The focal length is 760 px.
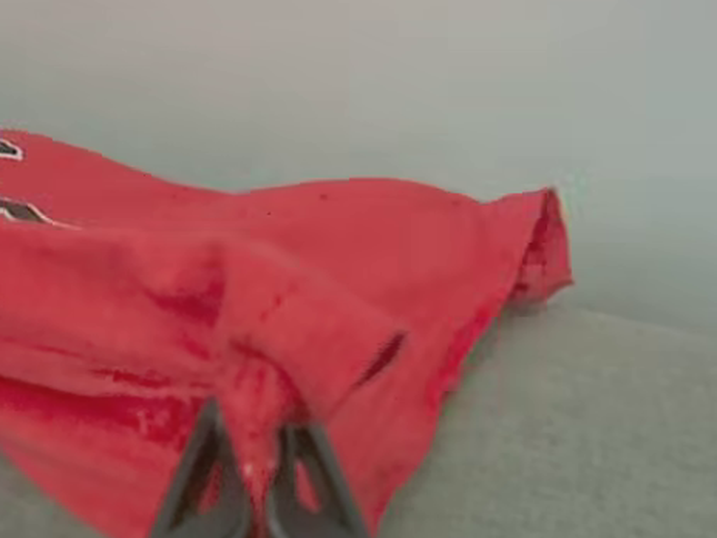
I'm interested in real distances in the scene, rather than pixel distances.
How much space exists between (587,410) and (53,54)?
323 millimetres

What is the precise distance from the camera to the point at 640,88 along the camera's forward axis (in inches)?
14.71

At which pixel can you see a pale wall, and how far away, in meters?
(652, 10), 0.350 meters

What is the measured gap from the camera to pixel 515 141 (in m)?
0.400

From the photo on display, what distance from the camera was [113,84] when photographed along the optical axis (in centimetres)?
41.1

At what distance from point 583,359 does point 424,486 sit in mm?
84

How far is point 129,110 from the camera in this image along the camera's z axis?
42.0cm

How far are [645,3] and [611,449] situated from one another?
201 mm

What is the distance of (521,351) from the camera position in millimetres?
272

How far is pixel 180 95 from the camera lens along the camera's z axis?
0.409 metres

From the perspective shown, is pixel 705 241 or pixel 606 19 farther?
pixel 705 241

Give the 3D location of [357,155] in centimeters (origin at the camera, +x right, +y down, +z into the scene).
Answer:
(-0.2, -6.0, 41.9)

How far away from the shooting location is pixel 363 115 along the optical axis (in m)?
0.402

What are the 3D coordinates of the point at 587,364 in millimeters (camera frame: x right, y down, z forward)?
(78, 33, 272)

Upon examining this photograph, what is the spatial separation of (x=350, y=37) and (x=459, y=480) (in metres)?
0.231

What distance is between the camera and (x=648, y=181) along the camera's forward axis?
40.5 cm
